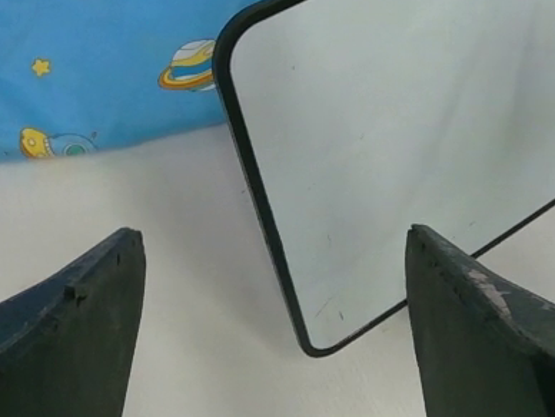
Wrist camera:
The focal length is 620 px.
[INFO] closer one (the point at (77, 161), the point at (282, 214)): point at (282, 214)
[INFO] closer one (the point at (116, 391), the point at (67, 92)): point at (116, 391)
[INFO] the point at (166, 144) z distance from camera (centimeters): 40
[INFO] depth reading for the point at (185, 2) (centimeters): 40
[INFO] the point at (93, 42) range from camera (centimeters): 38
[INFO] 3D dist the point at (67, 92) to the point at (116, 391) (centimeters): 29
